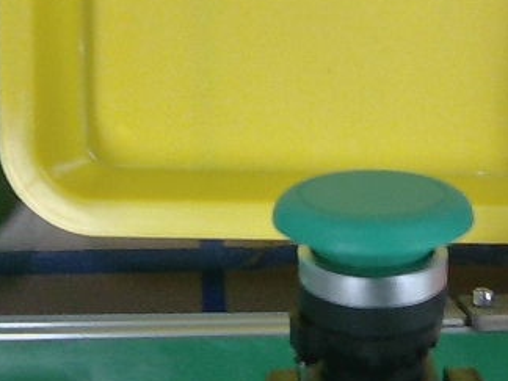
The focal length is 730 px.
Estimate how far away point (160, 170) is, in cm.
30.0
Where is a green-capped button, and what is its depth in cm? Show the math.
Location: (369, 223)
Endpoints: (275, 223), (471, 223)
Size in the image = 471 - 275 = 196 px
Real size ≈ 3.8 cm
Distance from the camera = focal length × real size / size in the image = 730 × 3.8 / 196 = 14.2 cm
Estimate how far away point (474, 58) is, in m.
0.299
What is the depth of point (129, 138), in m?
0.300
